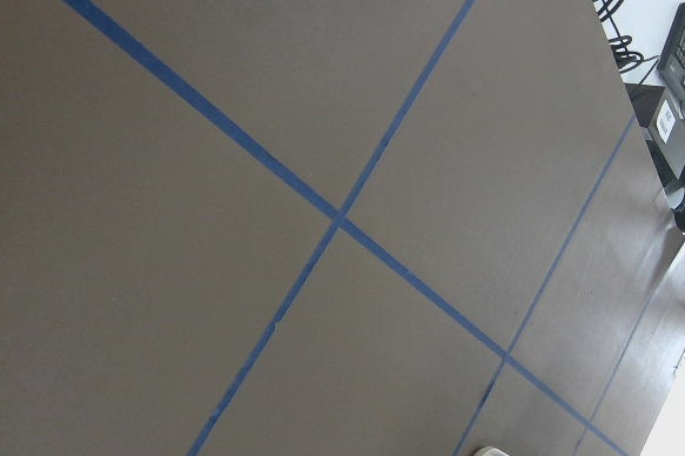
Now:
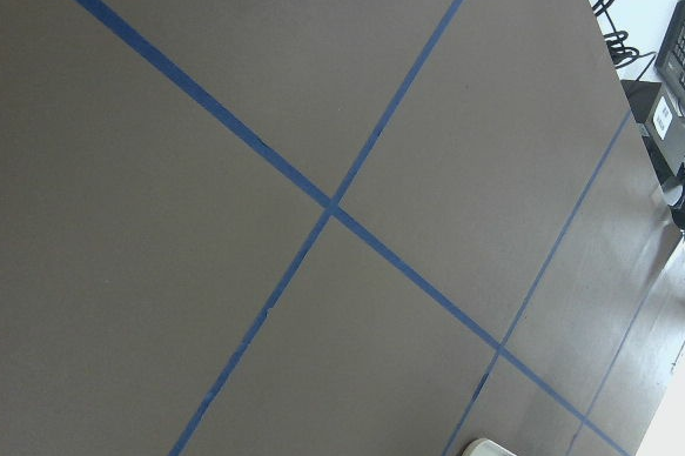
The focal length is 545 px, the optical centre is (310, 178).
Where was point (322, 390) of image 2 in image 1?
[329, 403]
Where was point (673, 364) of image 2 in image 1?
[676, 367]
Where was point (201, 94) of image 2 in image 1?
[208, 108]
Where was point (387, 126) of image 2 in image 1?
[394, 136]
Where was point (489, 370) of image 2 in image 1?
[495, 378]
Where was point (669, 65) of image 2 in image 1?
[671, 68]
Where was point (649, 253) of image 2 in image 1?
[652, 257]
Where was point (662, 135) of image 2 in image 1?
[665, 139]
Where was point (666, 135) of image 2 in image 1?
[669, 139]
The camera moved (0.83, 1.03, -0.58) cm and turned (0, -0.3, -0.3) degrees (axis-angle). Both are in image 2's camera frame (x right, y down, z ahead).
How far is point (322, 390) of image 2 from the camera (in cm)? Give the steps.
Same point in image 1: (329, 403)
Lens distortion: small
With the camera's turn undone = (329, 403) rotated by (0, 0.3, 0.3) degrees = (331, 403)
Shift in y = 403 - 390 = 13 px
Pixels from centre = 403 - 178 = 225 px
Depth = (focal length * move down - pixels from centre * move ahead) / shift = (545 * 1.03 - 225 * (-0.58)) / 13 = (561.35 - (-130.5)) / 13 = 691.85 / 13 = 53.2 cm
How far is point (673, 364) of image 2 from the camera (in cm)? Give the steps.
Same point in image 1: (676, 367)
Lens distortion: small
With the camera's turn undone = (676, 367) rotated by (0, 0.3, 0.3) degrees = (679, 370)
Shift in x = 679 - 673 = 6 px, too small to triangulate
Depth ≈ 121.7 cm
